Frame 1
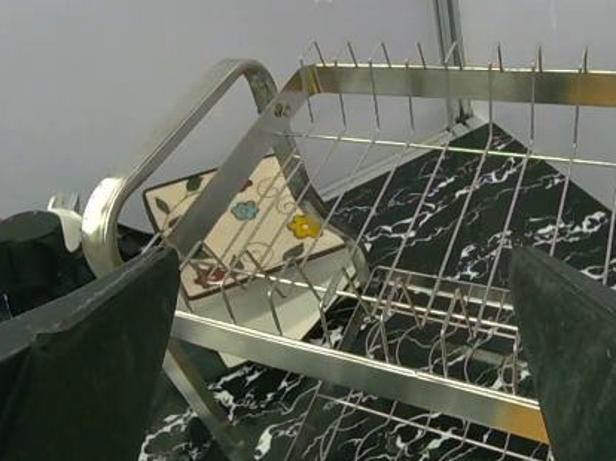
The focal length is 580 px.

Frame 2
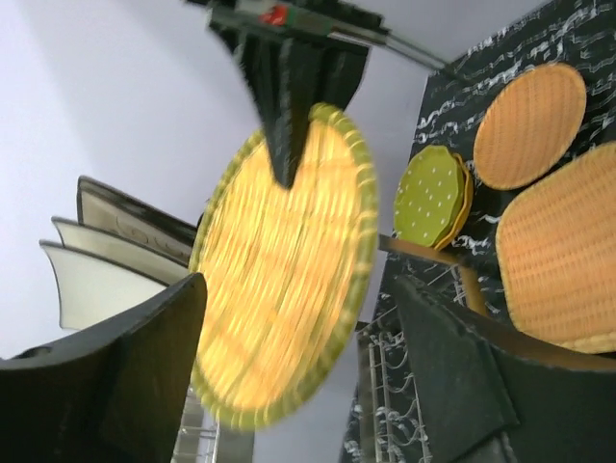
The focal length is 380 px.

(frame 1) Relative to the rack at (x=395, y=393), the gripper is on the left.
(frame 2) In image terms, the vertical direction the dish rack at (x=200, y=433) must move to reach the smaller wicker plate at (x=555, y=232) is up.
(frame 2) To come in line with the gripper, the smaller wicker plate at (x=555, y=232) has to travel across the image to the left.
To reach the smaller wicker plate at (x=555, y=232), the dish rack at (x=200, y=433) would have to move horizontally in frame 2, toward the right.
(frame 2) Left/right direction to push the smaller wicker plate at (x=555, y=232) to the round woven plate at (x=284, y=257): left.
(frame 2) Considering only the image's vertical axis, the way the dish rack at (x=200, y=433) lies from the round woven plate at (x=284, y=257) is down.
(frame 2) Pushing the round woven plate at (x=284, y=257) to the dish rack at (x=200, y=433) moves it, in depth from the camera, farther
